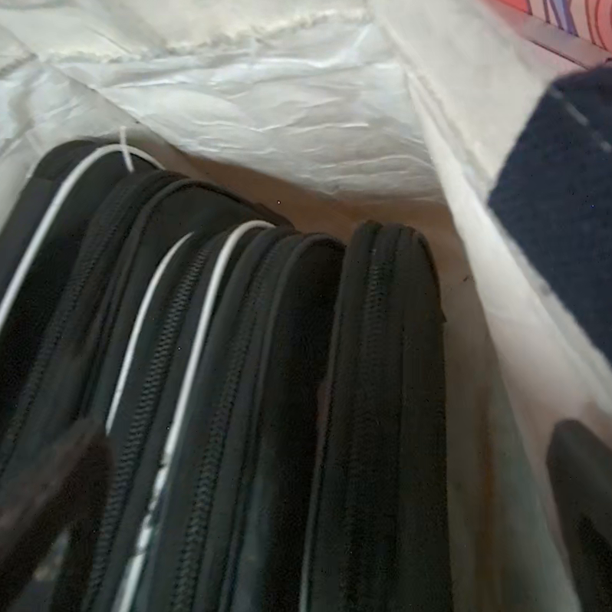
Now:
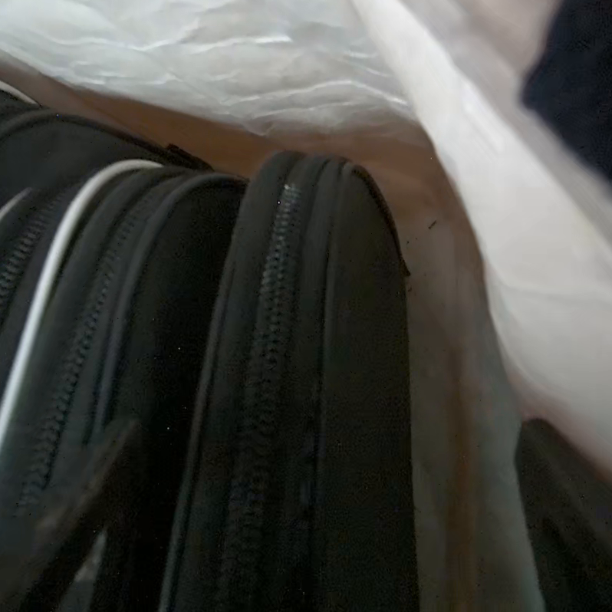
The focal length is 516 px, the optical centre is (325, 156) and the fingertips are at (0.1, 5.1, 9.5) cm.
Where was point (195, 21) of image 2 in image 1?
[303, 112]
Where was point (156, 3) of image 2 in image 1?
[278, 101]
